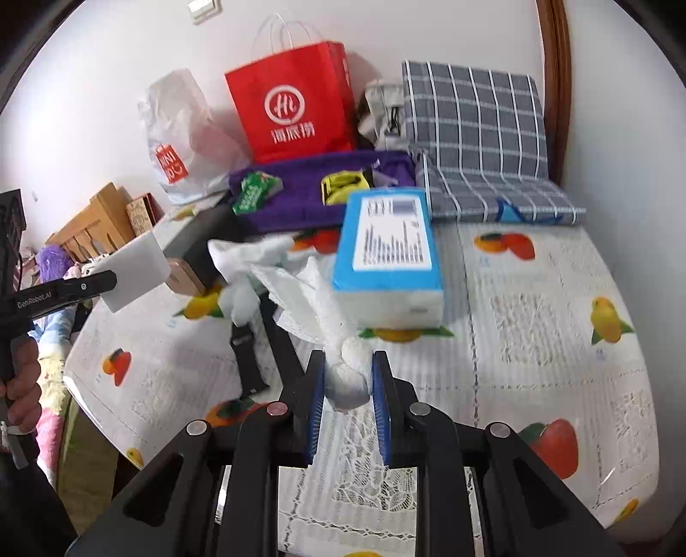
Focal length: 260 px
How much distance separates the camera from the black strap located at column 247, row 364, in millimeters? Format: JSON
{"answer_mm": 232}

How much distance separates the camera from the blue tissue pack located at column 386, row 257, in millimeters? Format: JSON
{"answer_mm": 217}

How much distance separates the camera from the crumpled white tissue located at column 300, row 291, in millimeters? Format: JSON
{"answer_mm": 155}

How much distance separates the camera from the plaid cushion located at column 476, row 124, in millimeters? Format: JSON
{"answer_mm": 343}

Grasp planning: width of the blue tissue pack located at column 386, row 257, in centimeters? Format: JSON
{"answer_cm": 8.8}

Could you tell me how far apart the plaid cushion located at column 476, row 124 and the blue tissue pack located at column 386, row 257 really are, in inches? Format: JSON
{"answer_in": 13.3}

